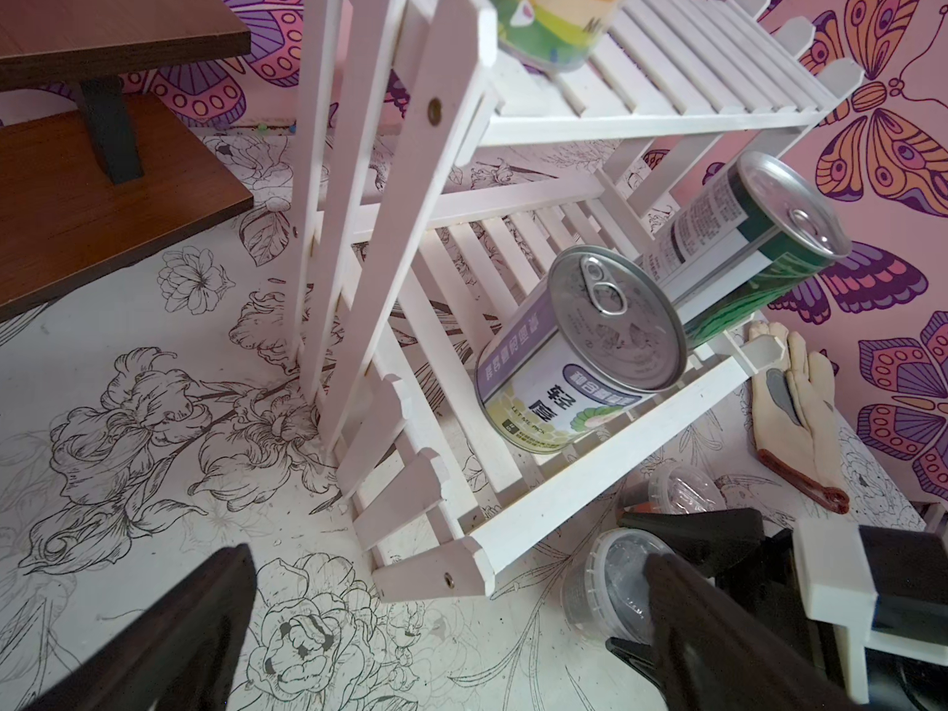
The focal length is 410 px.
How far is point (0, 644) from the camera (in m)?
0.219
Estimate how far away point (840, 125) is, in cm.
57.1
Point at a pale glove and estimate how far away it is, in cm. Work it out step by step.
Location: (795, 424)
Endpoints: (783, 325), (805, 494)
Size in pixels = sqrt((805 - 783)^2 + (494 - 325)^2) = 170 px
Real size: about 23.6 cm
Depth = focal length * real size / size in pixels = 410 * 23.6 / 170 = 56.9 cm
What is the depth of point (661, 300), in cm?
20.9
